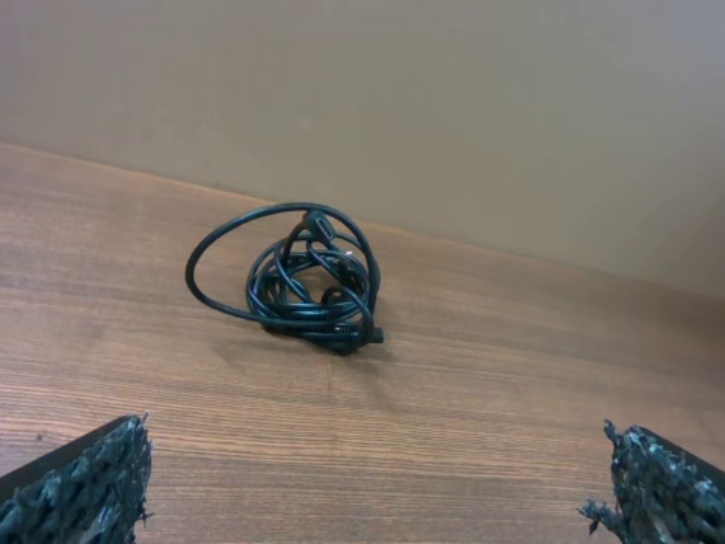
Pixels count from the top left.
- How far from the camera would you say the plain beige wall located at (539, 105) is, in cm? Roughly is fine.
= 59
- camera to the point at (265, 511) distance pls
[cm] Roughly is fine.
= 27
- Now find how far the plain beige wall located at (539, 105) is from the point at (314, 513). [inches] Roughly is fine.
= 21
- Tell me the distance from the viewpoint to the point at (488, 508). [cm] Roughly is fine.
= 31
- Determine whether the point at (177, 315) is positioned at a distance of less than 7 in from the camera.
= No
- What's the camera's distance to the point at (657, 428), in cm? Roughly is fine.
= 43
